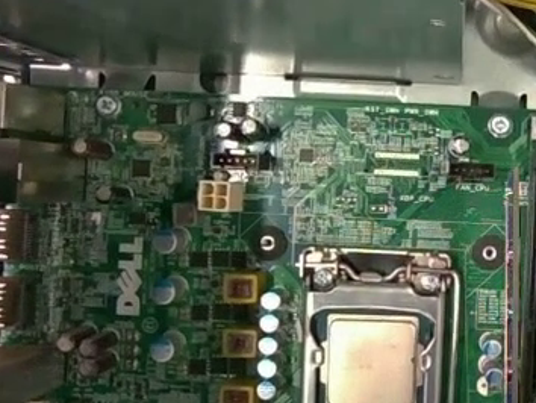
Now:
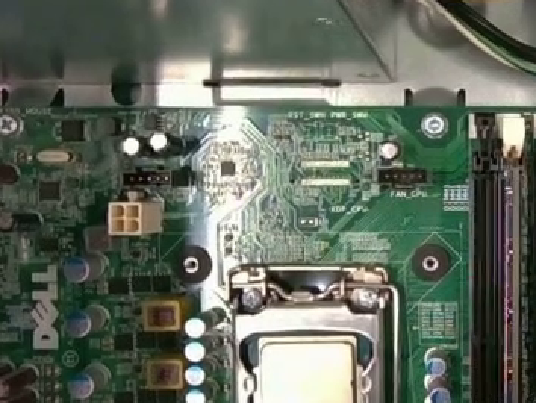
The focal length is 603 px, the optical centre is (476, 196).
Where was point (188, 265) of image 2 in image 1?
[264, 243]
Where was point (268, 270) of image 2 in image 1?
[340, 251]
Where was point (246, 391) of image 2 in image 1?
[313, 363]
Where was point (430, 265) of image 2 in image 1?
[489, 255]
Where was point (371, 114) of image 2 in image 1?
[442, 112]
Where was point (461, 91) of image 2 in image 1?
[523, 95]
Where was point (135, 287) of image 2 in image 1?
[214, 261]
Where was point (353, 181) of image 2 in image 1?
[422, 173]
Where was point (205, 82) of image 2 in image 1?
[286, 75]
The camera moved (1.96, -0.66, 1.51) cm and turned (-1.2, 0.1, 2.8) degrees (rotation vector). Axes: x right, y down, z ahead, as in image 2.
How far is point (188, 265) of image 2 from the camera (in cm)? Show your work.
Match in image 1: (264, 243)
Lens distortion: small
Without the rotation = (264, 243) rotated by (1.2, -0.1, -2.8) degrees = (265, 241)
Disparity in x = 265 - 188 = 77 px
Pixels from centre = 265 - 476 = -211 px
Depth = (focal length × move right - pixels from centre × move ahead) / disparity = (603 × 1.96 - (-211) × 1.51) / 77 = (1181.88 - (-318.61)) / 77 = 1500.49 / 77 = 19.5 cm
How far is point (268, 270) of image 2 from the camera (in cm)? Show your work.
Match in image 1: (340, 251)
Lens distortion: small
Without the rotation = (340, 251) rotated by (1.2, -0.1, -2.8) degrees = (342, 245)
Disparity in x = 342 - 268 = 74 px
Pixels from centre = 342 - 476 = -134 px
Depth = (focal length × move right - pixels from centre × move ahead) / disparity = (603 × 1.96 - (-134) × 1.51) / 74 = (1181.88 - (-202.34)) / 74 = 1384.22 / 74 = 18.7 cm
